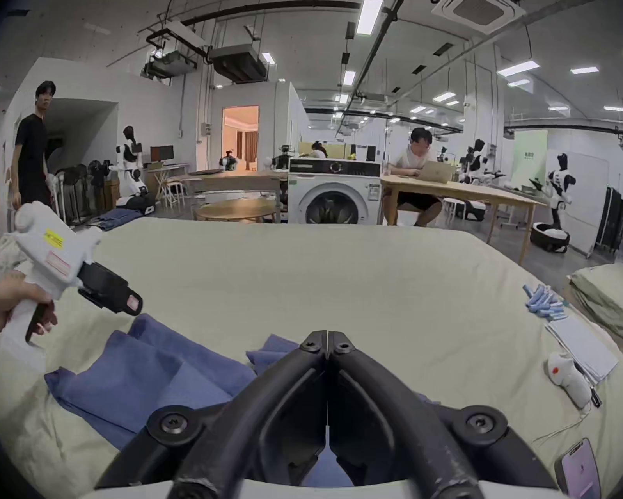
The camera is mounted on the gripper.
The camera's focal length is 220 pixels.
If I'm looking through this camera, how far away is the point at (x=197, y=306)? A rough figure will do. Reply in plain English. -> Looks like 40 centimetres.
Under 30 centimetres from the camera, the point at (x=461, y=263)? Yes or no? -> no
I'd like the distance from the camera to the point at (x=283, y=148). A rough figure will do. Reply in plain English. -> I'd say 259 centimetres.
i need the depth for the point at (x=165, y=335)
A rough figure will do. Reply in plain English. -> 30 centimetres from the camera.
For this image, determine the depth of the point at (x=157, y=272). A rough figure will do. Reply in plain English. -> Depth: 50 centimetres.
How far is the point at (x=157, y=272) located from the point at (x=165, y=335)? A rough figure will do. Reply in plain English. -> Approximately 27 centimetres.
